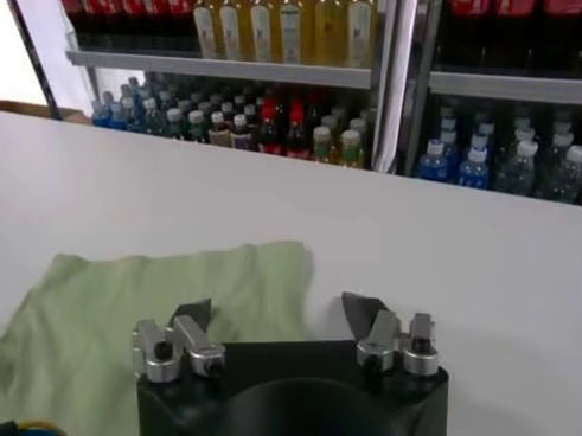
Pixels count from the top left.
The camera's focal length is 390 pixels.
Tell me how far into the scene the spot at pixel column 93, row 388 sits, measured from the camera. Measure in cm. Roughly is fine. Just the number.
20

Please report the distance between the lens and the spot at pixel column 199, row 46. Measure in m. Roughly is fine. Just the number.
0.95

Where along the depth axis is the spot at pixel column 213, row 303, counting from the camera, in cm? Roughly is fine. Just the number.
24

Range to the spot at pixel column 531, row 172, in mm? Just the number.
797

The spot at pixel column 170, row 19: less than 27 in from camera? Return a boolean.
false

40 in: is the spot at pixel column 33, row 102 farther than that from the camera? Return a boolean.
true

